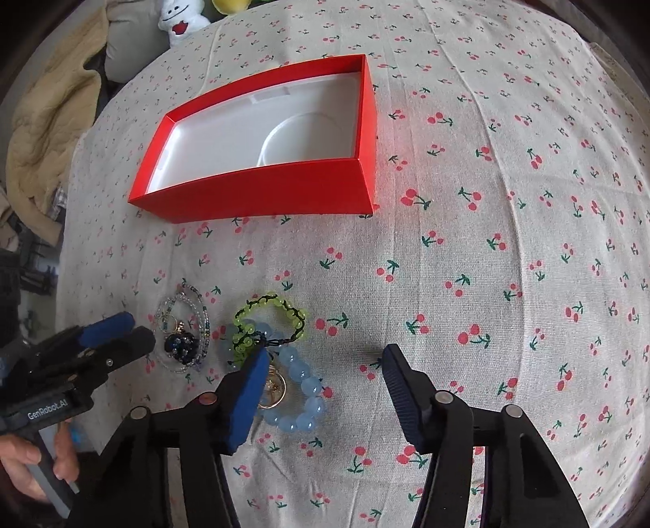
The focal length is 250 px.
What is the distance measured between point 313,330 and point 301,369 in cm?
2.4

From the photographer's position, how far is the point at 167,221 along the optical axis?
0.196 metres

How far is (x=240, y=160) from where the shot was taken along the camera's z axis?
5.45 inches

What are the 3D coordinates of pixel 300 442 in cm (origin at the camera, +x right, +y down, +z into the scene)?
(-1.6, 9.4, 12.9)

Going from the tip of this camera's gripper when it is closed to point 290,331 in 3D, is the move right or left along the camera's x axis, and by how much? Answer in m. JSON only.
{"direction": "left", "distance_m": 0.022}

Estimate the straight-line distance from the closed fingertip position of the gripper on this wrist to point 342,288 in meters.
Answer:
0.037

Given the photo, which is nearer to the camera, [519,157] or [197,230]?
[519,157]

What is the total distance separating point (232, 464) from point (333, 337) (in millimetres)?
118

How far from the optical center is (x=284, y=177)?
0.367 feet

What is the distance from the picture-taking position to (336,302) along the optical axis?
0.139 m

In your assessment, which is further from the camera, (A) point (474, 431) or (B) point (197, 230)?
(B) point (197, 230)

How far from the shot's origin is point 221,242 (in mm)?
172

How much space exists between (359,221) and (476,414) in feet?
0.388

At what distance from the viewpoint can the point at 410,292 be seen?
130mm

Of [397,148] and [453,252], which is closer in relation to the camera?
[453,252]

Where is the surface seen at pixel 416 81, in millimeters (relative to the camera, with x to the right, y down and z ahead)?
(76, -171, 148)

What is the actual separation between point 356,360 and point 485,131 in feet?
0.600

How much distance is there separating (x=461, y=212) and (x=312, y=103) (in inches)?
4.48

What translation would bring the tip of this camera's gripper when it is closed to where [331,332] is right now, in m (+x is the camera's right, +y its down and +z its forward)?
(0.002, -0.011, 0.009)

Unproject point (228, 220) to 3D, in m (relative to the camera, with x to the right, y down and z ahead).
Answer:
(-0.074, -0.050, 0.175)

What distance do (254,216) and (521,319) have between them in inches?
7.26

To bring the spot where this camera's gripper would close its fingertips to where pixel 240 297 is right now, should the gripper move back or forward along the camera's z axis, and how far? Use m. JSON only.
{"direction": "forward", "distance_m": 0.029}

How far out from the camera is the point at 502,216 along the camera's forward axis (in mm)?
120

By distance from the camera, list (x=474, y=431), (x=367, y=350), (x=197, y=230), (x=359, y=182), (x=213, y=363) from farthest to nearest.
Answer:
(x=197, y=230)
(x=213, y=363)
(x=367, y=350)
(x=359, y=182)
(x=474, y=431)

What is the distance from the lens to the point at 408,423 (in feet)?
0.247

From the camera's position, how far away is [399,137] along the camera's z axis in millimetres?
148

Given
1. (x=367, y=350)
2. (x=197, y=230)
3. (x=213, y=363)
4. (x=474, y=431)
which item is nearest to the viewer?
(x=474, y=431)
